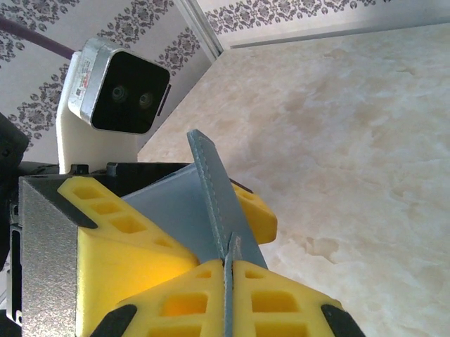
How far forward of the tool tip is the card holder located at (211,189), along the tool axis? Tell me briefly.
23mm forward.
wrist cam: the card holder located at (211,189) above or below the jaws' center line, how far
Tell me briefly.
Around 20mm up, I think.
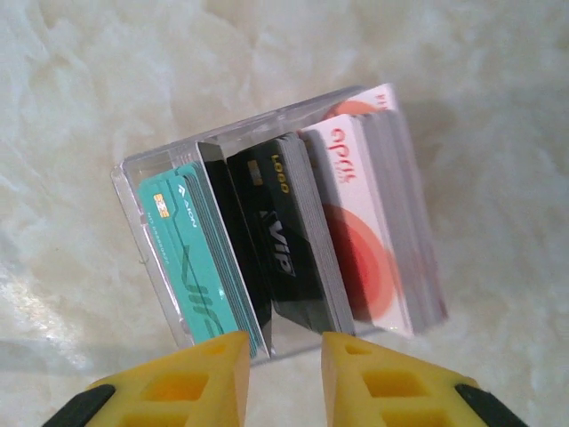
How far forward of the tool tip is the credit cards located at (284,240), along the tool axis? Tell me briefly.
60mm forward.
